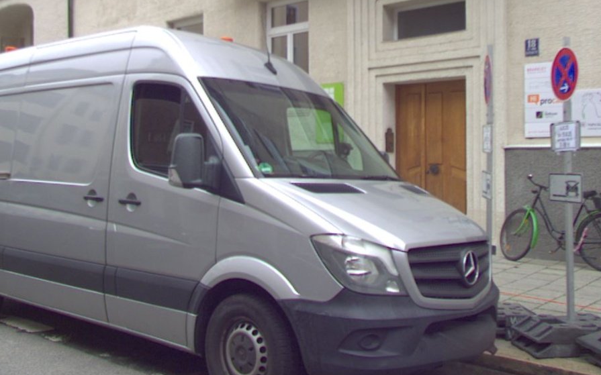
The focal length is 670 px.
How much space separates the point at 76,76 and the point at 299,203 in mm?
2645

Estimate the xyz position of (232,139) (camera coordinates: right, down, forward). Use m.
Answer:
(-0.43, -0.29, 4.14)

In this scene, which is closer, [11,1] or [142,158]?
[142,158]

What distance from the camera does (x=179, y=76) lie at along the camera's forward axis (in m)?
4.54

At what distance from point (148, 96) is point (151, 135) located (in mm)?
313

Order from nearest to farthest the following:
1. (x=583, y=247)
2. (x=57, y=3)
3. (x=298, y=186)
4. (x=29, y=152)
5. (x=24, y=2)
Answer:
(x=298, y=186) < (x=29, y=152) < (x=583, y=247) < (x=57, y=3) < (x=24, y=2)

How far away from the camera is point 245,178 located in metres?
4.05

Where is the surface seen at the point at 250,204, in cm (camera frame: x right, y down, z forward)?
(-31, 10, 401)

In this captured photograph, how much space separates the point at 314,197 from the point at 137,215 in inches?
55.3

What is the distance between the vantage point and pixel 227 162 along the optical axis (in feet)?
13.4

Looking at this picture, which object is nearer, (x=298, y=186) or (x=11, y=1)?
(x=298, y=186)

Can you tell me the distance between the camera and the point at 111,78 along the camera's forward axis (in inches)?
198

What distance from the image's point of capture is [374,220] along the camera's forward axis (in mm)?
3750

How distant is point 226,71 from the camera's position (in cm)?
463

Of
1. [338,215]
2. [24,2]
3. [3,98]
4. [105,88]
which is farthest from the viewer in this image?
[24,2]

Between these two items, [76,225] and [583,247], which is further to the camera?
[583,247]

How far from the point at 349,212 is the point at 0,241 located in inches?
140

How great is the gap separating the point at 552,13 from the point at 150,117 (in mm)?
6515

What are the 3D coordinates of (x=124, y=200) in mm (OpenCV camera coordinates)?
(-1292, 97, 4846)

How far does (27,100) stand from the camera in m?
5.80

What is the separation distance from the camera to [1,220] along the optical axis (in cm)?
590

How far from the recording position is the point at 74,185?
5.08 m

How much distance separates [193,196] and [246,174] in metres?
0.42
